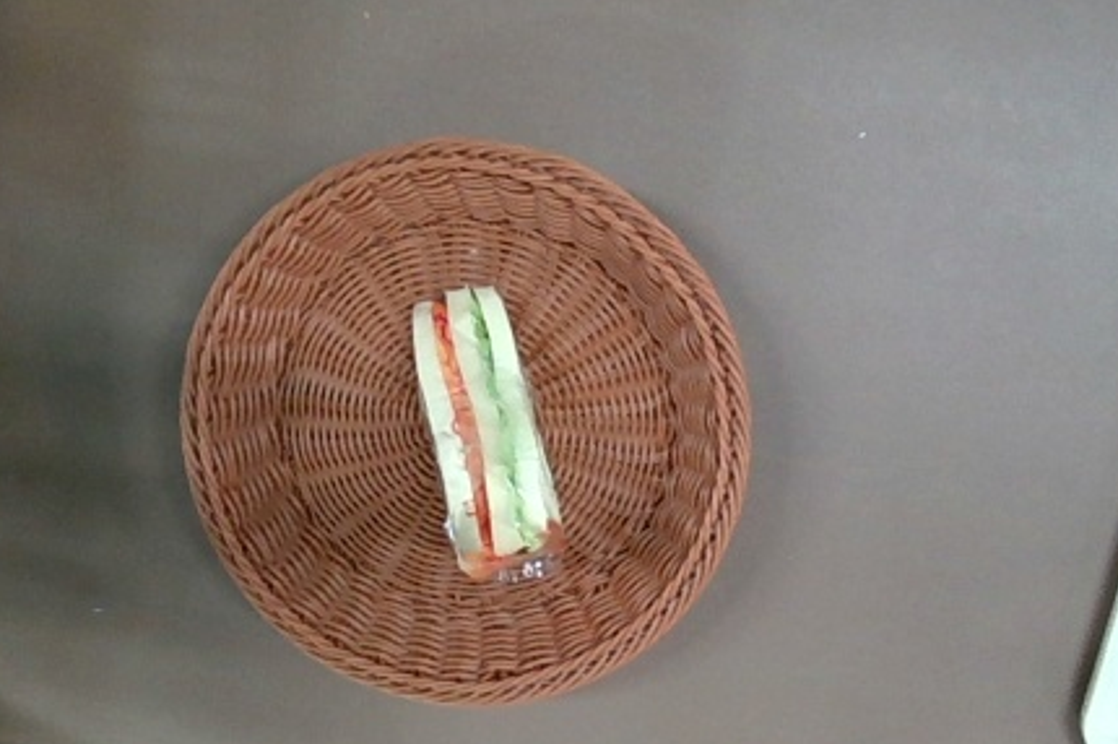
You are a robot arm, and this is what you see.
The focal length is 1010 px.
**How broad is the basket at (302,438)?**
292 millimetres

